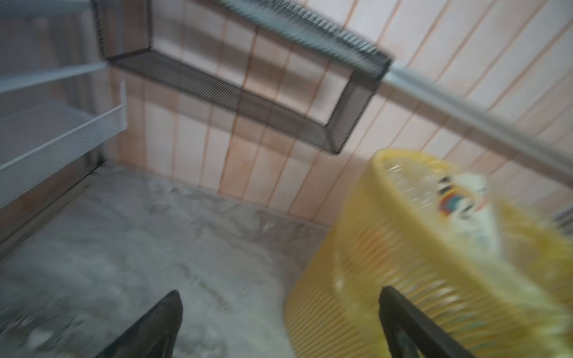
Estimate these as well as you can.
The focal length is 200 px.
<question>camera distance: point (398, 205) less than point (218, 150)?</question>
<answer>yes</answer>
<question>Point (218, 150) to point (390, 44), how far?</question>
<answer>Around 39.5 cm, point to point.</answer>
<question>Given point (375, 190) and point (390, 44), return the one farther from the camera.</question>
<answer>Point (390, 44), by depth.</answer>
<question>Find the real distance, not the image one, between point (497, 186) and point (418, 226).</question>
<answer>Close to 59.8 cm.</answer>
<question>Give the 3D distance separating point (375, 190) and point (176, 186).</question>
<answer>Straight line: 44.8 cm.</answer>
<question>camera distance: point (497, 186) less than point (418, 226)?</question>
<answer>no</answer>
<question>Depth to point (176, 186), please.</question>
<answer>Roughly 47.9 cm.</answer>
